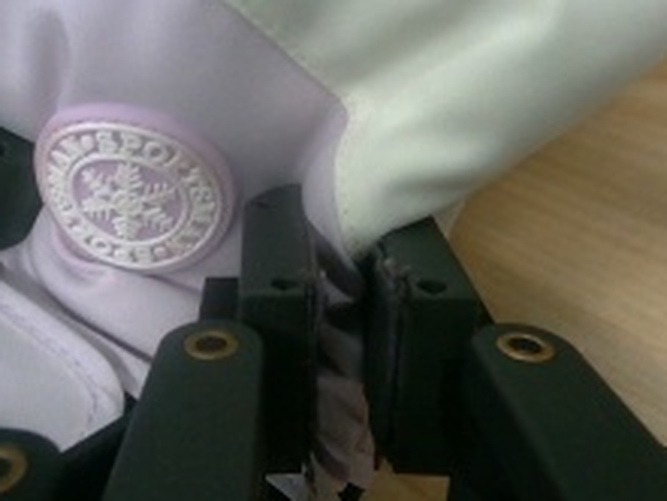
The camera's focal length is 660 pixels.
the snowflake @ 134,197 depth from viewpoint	9cm
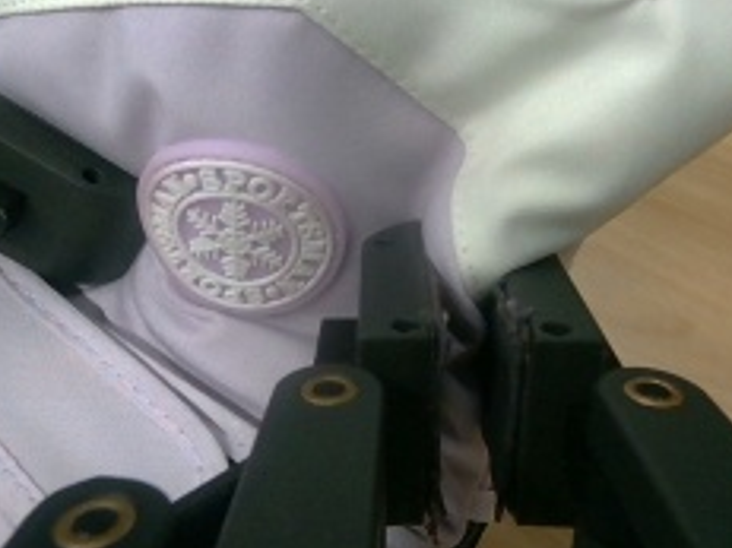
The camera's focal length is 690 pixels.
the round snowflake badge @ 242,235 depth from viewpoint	9cm
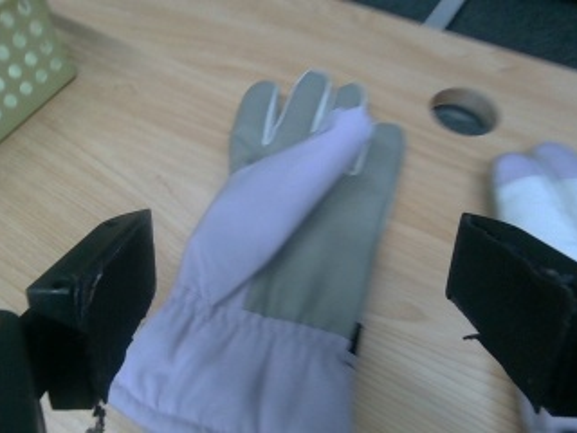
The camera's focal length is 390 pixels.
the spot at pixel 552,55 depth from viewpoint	127cm
